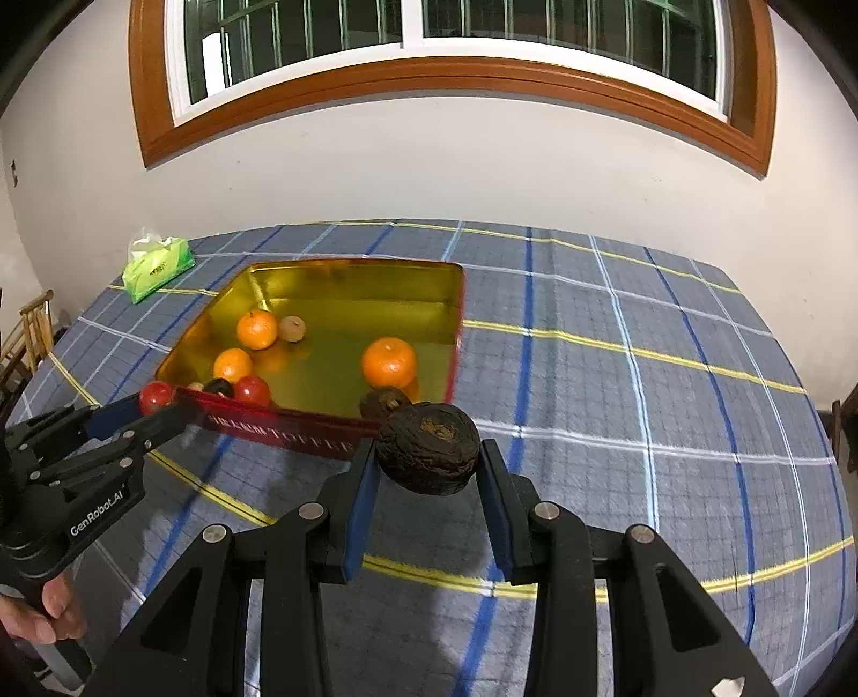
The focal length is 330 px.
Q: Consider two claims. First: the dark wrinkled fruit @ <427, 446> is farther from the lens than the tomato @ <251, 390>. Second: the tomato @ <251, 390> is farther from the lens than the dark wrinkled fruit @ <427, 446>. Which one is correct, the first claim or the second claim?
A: the second claim
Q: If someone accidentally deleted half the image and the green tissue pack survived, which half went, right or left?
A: right
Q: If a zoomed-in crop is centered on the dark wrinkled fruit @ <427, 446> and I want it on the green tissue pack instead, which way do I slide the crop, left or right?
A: left
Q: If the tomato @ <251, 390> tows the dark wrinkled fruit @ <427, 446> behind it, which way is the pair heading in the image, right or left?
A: left
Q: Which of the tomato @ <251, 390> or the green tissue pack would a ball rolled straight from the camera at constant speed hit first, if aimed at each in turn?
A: the tomato
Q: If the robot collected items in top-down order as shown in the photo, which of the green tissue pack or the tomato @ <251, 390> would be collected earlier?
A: the green tissue pack
